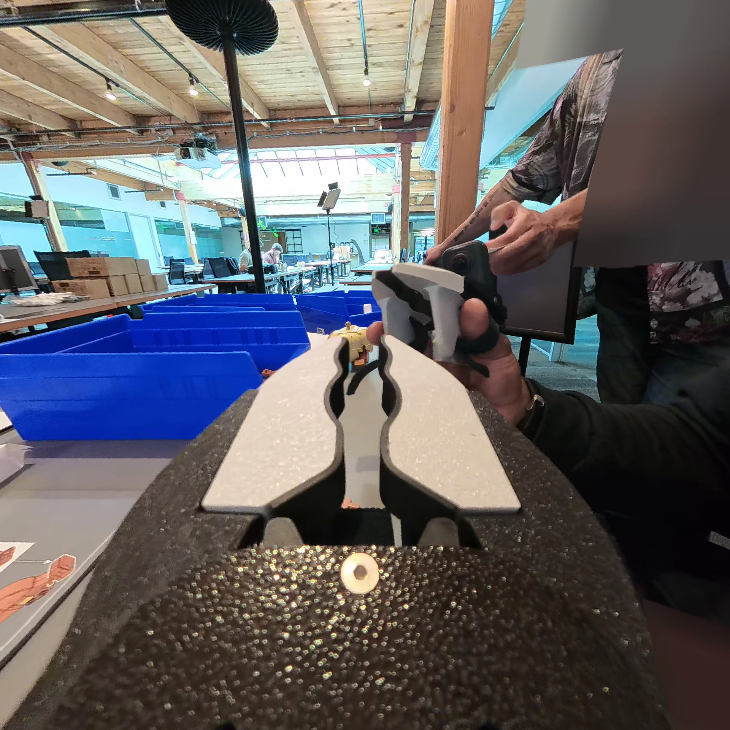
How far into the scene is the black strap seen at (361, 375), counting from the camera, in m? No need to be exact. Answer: 0.36 metres
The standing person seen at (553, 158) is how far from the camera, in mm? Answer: 675 millimetres
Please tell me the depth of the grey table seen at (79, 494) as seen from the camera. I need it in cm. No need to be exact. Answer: 25 centimetres
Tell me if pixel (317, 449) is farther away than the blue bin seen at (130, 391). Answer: no
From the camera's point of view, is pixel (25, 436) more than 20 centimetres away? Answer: yes
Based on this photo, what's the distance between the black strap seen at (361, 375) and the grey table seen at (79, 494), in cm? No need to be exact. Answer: 27 centimetres
